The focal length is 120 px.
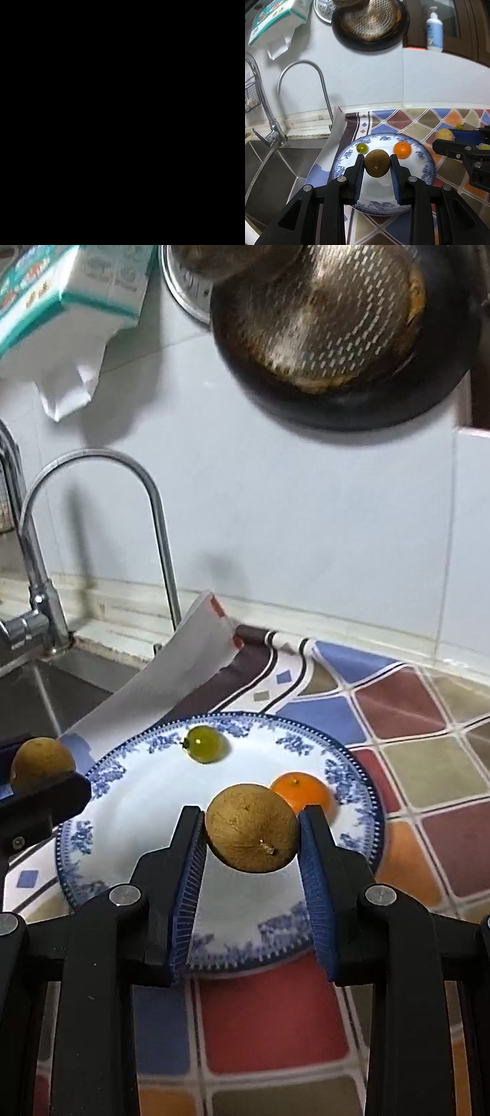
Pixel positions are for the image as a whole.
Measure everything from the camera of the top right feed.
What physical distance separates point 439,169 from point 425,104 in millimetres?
242

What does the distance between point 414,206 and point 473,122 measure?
1.551 ft

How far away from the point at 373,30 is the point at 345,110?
270mm

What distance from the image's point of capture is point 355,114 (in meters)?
0.372

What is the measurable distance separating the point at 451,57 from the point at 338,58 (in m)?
0.375

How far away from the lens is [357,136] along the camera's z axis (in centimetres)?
33.4

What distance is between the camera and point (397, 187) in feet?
0.218

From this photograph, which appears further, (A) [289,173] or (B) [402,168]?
(A) [289,173]

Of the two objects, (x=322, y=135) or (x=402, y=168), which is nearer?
(x=402, y=168)

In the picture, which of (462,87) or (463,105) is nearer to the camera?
(462,87)

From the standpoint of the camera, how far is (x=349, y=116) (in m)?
0.375

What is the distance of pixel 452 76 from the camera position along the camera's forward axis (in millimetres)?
305

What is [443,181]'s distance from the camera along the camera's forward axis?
16.9 cm

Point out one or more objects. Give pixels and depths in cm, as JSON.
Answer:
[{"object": "round brown fruit", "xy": [376, 166], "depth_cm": 9.6}, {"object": "blue-and-white plate", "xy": [427, 166], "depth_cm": 20.0}]

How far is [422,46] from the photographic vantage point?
318 millimetres

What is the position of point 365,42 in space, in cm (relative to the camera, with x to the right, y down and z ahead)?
(-1.1, -21.6, 25.8)

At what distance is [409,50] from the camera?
28.2 centimetres

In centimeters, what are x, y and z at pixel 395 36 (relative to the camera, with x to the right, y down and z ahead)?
(7.0, -23.6, 24.4)
